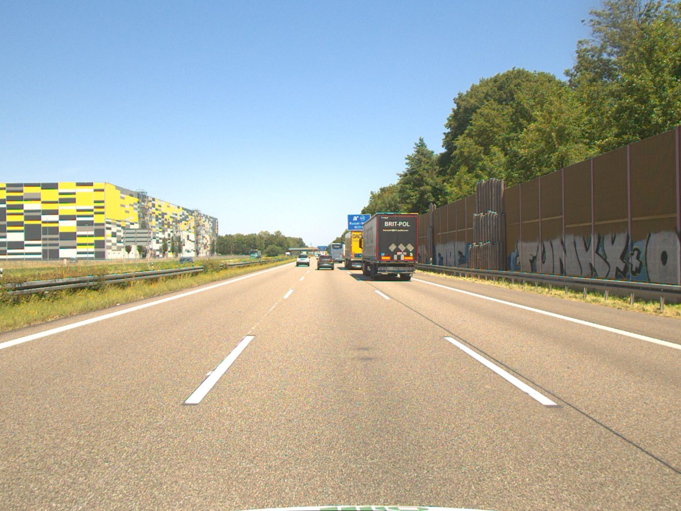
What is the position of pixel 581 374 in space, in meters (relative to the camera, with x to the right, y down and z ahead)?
(3.23, 1.51, 9.22)

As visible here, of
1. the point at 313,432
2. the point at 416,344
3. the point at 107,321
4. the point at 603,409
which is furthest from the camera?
the point at 107,321

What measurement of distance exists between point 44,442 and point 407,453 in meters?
2.97

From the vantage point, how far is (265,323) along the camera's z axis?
15690 mm

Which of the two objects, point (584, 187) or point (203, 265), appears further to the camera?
point (203, 265)

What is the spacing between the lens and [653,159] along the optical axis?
2696 cm

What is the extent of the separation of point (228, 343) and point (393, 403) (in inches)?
218

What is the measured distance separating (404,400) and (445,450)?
1.90 meters

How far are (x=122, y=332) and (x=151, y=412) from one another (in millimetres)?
7299

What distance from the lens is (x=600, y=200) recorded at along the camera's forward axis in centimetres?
3224

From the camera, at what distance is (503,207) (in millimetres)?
49064

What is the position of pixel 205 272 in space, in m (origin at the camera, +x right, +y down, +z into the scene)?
(-8.87, 1.09, 45.29)

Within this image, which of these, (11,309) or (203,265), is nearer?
(11,309)

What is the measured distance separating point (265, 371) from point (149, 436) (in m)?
3.45

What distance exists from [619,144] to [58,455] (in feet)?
94.9

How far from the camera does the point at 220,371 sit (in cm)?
916

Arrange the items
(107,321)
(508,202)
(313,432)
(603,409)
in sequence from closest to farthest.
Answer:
(313,432) < (603,409) < (107,321) < (508,202)

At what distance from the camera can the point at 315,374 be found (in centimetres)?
908

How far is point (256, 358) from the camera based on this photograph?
10.3m

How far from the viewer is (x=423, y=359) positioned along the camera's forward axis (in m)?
10.3

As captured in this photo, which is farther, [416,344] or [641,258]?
[641,258]

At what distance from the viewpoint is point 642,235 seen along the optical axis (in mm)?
28127

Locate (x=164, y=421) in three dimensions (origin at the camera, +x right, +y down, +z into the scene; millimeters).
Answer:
(-1630, 1465, 6362)
